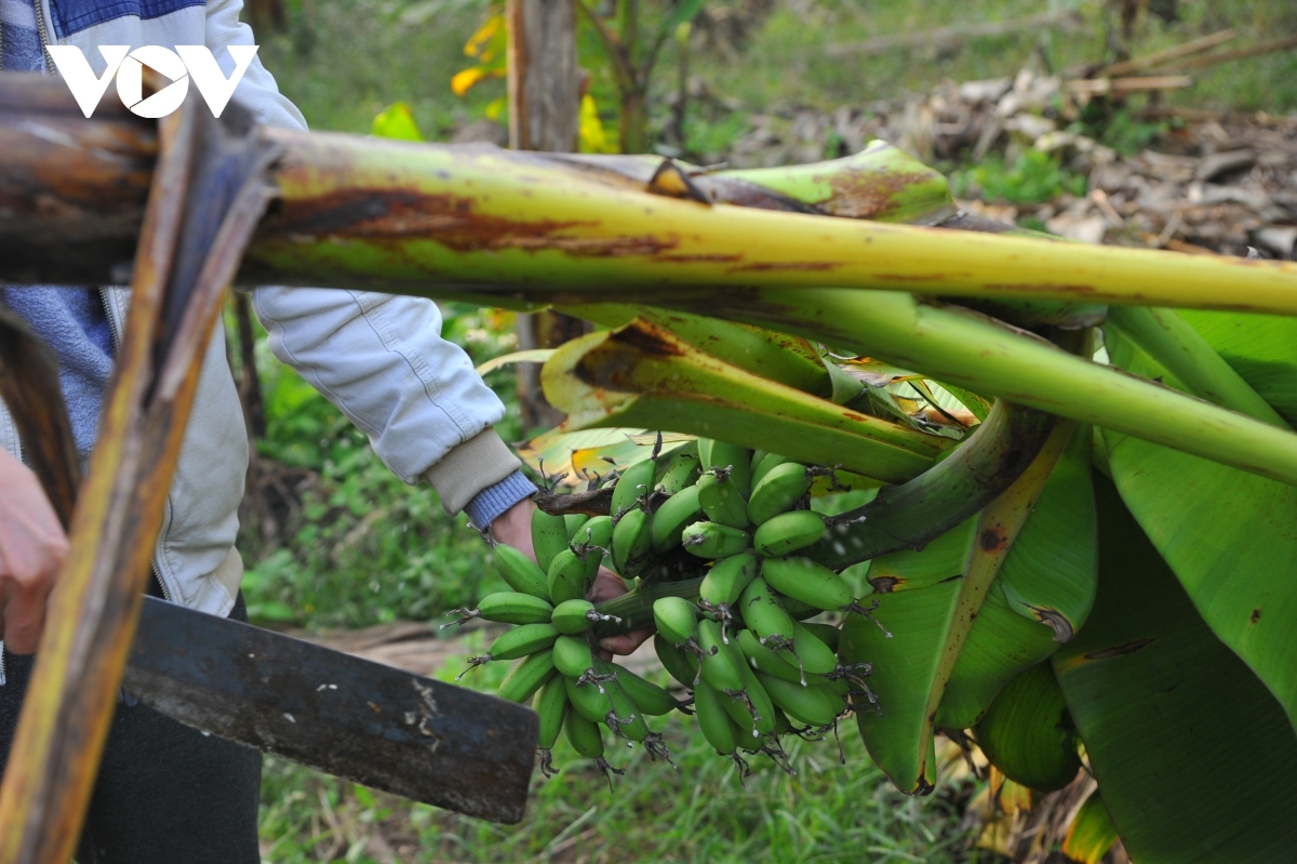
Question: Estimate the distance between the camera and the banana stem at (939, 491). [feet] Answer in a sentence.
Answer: The range from the camera to the banana stem at (939, 491) is 4.6 ft.

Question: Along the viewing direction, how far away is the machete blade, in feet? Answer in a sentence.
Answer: The machete blade lies at roughly 4.6 ft from the camera.

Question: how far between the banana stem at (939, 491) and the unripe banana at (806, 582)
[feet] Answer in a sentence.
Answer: The real-world distance between the banana stem at (939, 491) and the unripe banana at (806, 582) is approximately 0.5 ft.

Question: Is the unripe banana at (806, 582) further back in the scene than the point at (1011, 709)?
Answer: No.

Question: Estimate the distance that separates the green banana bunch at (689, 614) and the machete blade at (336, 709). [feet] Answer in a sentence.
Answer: The green banana bunch at (689, 614) and the machete blade at (336, 709) are 1.2 ft apart.

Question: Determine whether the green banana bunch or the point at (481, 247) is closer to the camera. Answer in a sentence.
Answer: Looking at the green banana bunch and the point at (481, 247), the camera sits closer to the point at (481, 247).

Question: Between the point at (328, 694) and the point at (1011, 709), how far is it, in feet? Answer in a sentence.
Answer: Between the point at (1011, 709) and the point at (328, 694), the distance is 2.6 ft.

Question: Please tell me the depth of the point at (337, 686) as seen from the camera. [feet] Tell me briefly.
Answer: The point at (337, 686) sits 4.6 ft from the camera.

